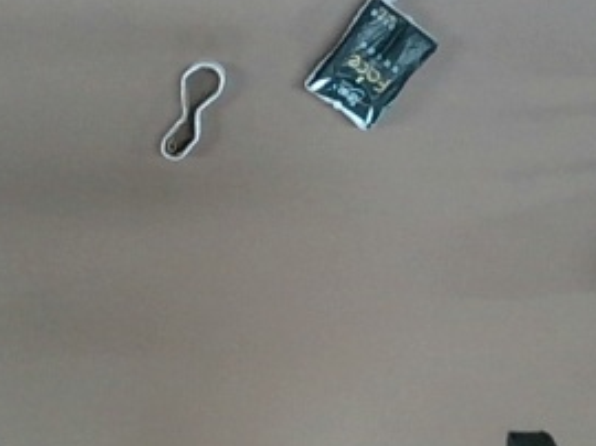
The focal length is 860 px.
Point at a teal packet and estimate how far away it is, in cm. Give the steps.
Position in the image: (382, 49)
Edges: (337, 109), (407, 16)
Span in the image = sqrt((407 - 337)**2 + (109 - 16)**2) = 116 px
Real span ~ 7.5 cm
Distance from the camera = focal length * real span / span in the image = 860 * 7.5 / 116 = 55.6 cm
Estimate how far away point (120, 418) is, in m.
0.635
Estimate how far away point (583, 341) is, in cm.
62.7
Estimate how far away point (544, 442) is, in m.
0.139
